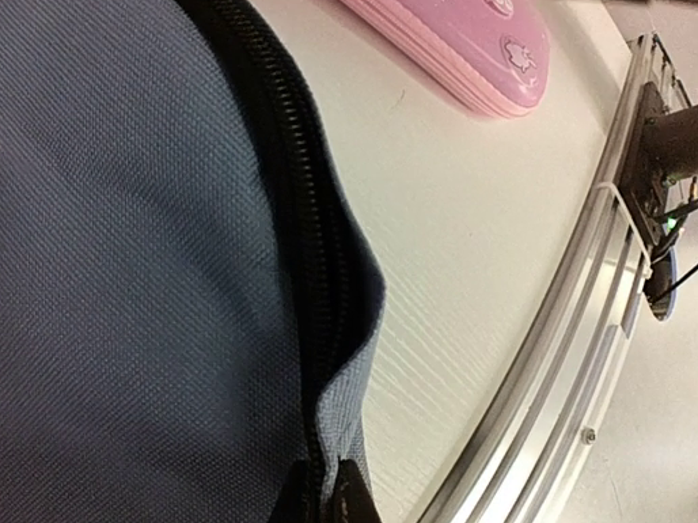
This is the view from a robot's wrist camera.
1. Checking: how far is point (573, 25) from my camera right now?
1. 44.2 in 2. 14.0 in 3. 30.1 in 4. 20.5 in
2. 14.0 in
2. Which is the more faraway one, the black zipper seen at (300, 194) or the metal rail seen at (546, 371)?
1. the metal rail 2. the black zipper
1. the metal rail
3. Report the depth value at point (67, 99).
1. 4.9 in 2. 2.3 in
1. 4.9 in
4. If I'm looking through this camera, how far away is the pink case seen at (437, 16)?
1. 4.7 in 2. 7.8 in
2. 7.8 in
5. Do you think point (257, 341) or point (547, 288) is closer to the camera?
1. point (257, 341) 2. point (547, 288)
1. point (257, 341)
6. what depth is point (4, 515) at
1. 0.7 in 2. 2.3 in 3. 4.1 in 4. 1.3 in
3. 4.1 in
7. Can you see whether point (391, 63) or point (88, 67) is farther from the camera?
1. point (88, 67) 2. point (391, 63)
2. point (391, 63)
